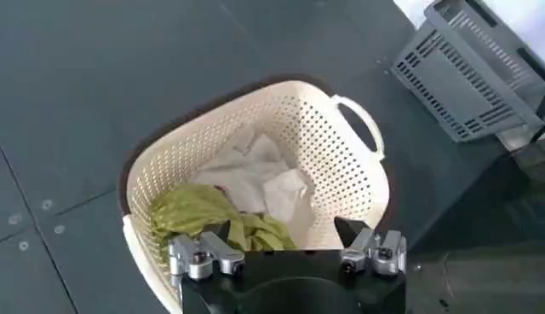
What's the depth to the spot at pixel (111, 188)? Answer: 21.5 inches
